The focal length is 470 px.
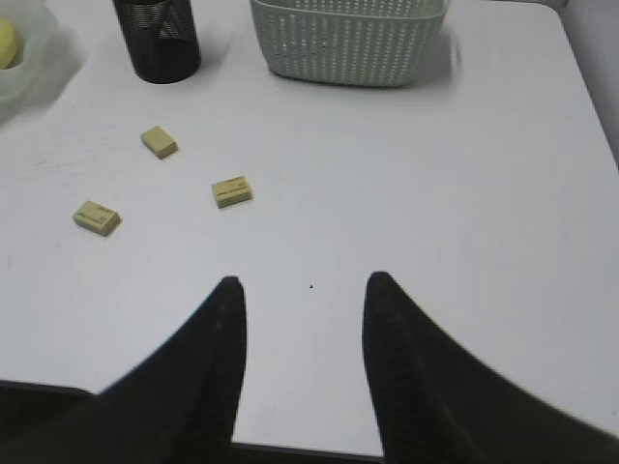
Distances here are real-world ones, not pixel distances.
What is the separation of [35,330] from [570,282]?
410mm

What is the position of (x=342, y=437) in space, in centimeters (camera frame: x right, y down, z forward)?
(2.0, 14.4, 30.9)

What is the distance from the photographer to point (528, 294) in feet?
1.217

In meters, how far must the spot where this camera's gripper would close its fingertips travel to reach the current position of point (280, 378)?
0.229

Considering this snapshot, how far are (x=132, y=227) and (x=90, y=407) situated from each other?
1.193 ft

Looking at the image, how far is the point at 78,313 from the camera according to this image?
0.362m

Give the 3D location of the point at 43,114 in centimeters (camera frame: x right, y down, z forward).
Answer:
(-27.8, -10.3, 49.6)

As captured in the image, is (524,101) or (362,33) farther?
(524,101)

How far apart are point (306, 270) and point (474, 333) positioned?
0.444 ft

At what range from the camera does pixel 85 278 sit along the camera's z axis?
1.244 ft

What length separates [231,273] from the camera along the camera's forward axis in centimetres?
38.2

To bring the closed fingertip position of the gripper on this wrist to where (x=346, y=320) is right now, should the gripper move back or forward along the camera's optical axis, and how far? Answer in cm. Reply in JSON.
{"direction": "forward", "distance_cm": 23.6}

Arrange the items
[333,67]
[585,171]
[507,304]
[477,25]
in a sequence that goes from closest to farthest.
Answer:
1. [507,304]
2. [585,171]
3. [333,67]
4. [477,25]

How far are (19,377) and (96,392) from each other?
0.187 feet

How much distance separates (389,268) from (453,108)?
0.703 feet

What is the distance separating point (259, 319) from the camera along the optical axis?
1.174 ft

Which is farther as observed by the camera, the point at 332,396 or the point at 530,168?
the point at 530,168

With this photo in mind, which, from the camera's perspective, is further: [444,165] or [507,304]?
[444,165]

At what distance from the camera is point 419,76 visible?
1.761ft

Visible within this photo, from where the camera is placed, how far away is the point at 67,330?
0.354 meters

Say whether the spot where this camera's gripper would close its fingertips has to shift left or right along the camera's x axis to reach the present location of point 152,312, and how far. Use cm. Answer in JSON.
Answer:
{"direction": "left", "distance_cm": 11.9}

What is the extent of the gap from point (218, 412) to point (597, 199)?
0.439 metres

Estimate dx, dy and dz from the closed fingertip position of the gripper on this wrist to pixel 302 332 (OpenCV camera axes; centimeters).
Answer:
(-0.6, 6.2, 23.1)

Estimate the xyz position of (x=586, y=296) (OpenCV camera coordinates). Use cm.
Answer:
(21.3, 6.3, 37.0)

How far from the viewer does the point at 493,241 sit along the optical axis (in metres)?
0.401

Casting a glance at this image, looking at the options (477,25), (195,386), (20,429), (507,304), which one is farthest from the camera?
(477,25)

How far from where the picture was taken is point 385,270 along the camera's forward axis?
384 millimetres
